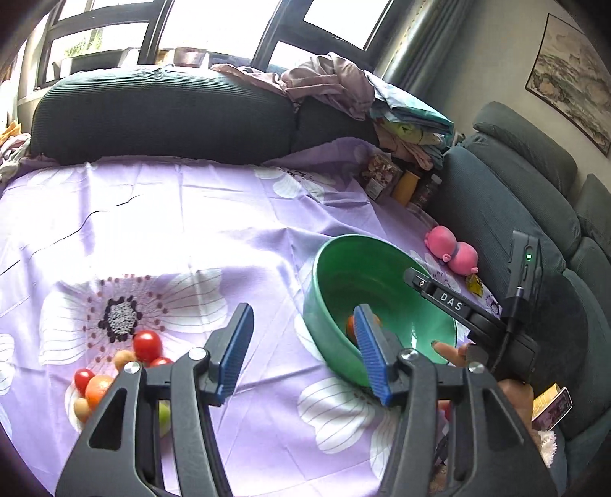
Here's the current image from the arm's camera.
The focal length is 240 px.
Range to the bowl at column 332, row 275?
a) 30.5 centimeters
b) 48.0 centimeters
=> a
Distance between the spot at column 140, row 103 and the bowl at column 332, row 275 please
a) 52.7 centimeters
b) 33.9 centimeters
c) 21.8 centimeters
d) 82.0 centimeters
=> a
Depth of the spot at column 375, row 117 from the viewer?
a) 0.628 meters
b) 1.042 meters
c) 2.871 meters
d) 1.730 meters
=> a
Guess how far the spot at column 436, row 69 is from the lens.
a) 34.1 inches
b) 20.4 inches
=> a
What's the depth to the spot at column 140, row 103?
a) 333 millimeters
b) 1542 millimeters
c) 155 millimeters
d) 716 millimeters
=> a
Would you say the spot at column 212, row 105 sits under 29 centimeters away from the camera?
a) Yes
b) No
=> b
